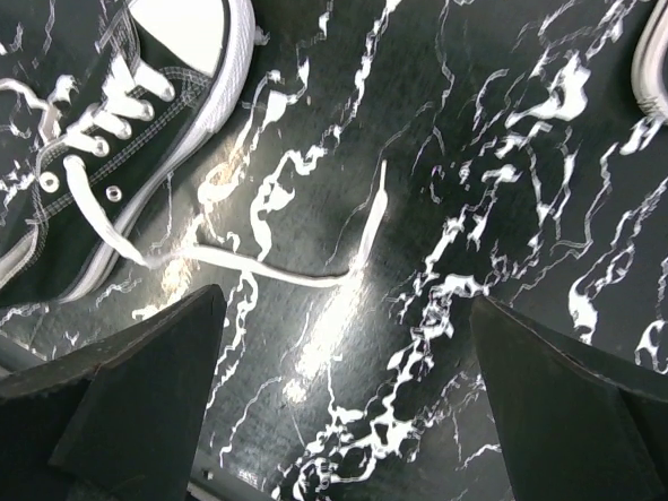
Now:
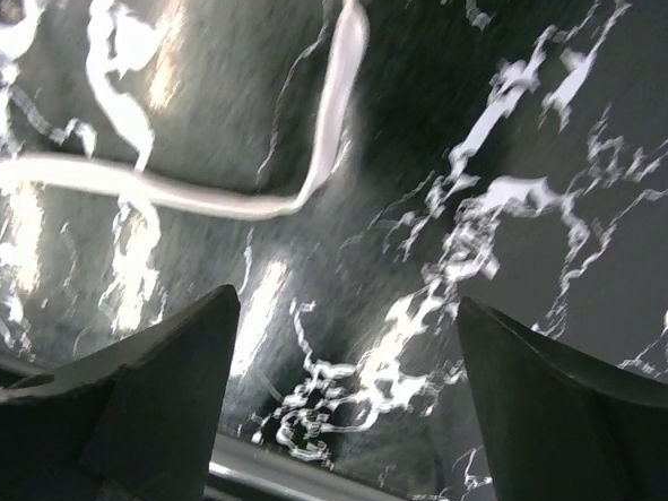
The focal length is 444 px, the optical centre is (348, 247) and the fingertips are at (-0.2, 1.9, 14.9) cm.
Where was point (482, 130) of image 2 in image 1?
[440, 249]
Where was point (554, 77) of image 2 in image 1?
[470, 226]
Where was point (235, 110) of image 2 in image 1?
[319, 233]
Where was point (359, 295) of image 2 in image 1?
[371, 350]
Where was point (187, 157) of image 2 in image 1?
[287, 256]
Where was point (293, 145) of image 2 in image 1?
[345, 253]
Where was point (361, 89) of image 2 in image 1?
[382, 226]
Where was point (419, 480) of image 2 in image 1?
out of view
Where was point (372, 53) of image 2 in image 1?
[389, 210]
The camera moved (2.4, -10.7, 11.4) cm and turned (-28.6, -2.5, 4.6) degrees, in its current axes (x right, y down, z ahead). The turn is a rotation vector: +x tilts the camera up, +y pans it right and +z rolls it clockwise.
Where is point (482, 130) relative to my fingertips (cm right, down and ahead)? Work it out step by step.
Match in image 1: (440, 249)
Lens distortion: small
With the camera's turn undone = (440, 249) rotated by (28.6, 2.5, -4.6) degrees = (465, -4)
Shift in y = -4 − 130 = -134 px
Pixels from centre = -4 − 247 = -251 px
Depth = (focal length × move down − pixels from centre × move ahead) / shift = (444 × (-10.7) − (-251) × 11.4) / (-134) = (-4750.8 − (-2861.4)) / (-134) = -1889.4 / (-134) = 14.1 cm
Right of the camera = (x − centre x) × depth / focal length = (482 − 348) × 14.1 / 444 = 4.3 cm
Down from the camera = (y − centre y) × depth / focal length = (130 − 247) × 14.1 / 444 = -3.7 cm
Offset = (right, down, depth) − fingertips = (4.3, -3.7, 14.1) − (-0.2, 1.9, 14.9) = (4.5, -5.6, -0.8) cm
Is that point where the fingertips would close? no
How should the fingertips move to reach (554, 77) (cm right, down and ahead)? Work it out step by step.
Match in image 1: (470, 226)
Lens distortion: small
With the camera's turn undone = (470, 226) rotated by (28.6, 2.5, -4.6) degrees = (503, -39)
Shift in y = -39 − 77 = -116 px
Pixels from centre = -39 − 247 = -286 px
Depth = (focal length × move down − pixels from centre × move ahead) / shift = (444 × (-10.7) − (-286) × 11.4) / (-116) = (-4750.8 − (-3260.4)) / (-116) = -1490.4 / (-116) = 12.8 cm
Right of the camera = (x − centre x) × depth / focal length = (554 − 348) × 12.8 / 444 = 5.9 cm
Down from the camera = (y − centre y) × depth / focal length = (77 − 247) × 12.8 / 444 = -4.9 cm
Offset = (right, down, depth) − fingertips = (5.9, -4.9, 12.8) − (-0.2, 1.9, 14.9) = (6.1, -6.8, -2.1) cm
Is that point where the fingertips would close? no
